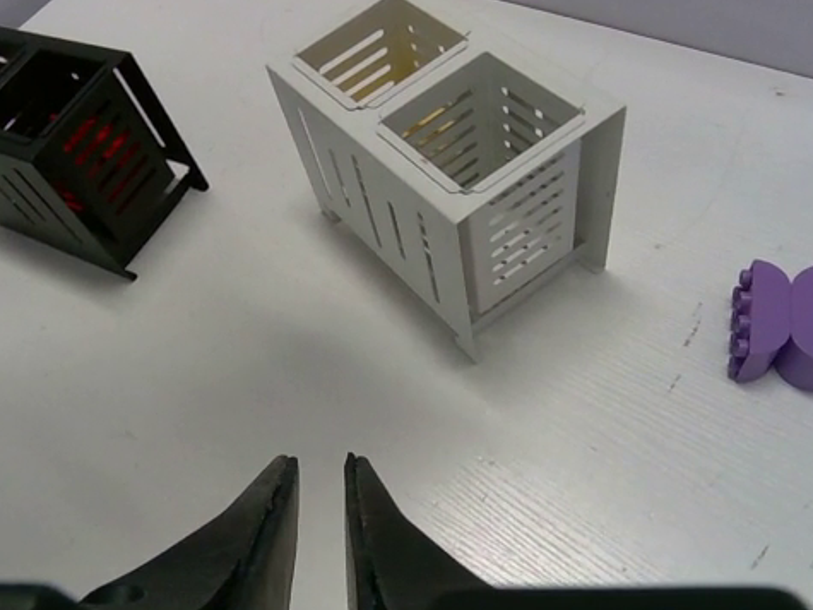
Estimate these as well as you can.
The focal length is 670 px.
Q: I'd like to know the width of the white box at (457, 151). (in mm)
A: Probably around 209 mm.
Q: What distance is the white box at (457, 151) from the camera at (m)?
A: About 0.412 m from the camera.
